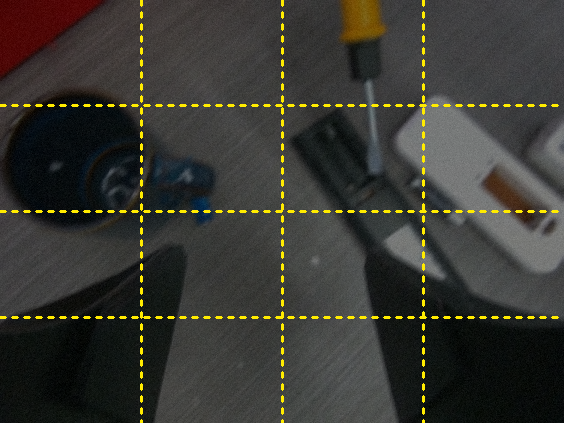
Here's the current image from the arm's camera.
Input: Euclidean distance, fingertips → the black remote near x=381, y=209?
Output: 96mm
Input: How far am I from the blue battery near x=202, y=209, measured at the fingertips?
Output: 83mm
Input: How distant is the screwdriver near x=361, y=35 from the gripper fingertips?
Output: 97mm
